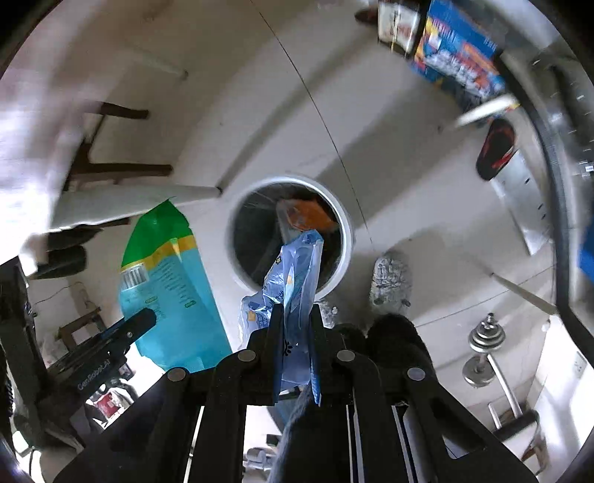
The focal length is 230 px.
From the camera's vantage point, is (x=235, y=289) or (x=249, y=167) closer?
(x=249, y=167)

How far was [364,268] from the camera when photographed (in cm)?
65.7

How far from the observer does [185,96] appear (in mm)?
680

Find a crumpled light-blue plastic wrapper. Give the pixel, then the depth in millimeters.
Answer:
[293,271], 111 millimeters

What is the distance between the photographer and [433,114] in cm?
48.9

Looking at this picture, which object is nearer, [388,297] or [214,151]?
[388,297]

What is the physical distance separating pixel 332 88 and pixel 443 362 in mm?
1005

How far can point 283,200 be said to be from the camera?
52.4 centimetres

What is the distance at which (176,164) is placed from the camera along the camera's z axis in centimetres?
75.2

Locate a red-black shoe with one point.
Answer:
[496, 149]

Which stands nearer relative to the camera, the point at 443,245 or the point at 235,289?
the point at 443,245

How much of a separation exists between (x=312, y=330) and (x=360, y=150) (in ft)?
1.99

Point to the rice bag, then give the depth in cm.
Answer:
[170,282], 17.8 cm

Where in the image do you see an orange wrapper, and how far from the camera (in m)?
(308, 215), 0.522 m

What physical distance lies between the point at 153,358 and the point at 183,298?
6.7 cm

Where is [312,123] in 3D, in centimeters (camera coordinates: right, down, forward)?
(5.0, -38.0, 59.7)

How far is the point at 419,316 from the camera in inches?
25.24

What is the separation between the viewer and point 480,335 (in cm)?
51.8

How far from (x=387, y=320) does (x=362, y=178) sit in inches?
15.55

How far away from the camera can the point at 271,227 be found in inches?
21.85

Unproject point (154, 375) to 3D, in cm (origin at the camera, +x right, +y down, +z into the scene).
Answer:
(-94.3, 82.0, 115.3)
